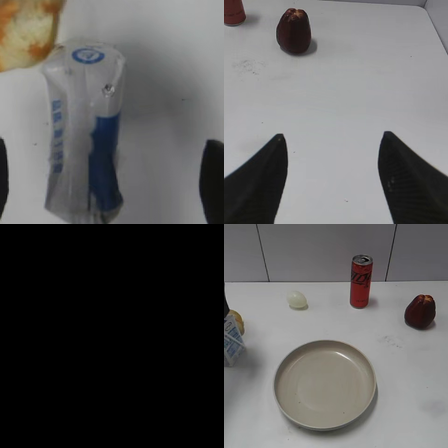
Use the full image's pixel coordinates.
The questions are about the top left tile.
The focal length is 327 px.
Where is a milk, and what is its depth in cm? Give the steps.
Pixel: (86, 141)
Endpoints: (51, 141), (117, 141)
Size in pixels = 117 − 51 = 66 px
True size ≈ 2.8 cm
Depth = focal length × true size / size in pixels = 327 × 2.8 / 66 = 13.9 cm
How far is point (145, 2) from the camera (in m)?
0.225
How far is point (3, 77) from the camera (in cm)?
23.3
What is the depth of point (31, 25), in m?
0.197
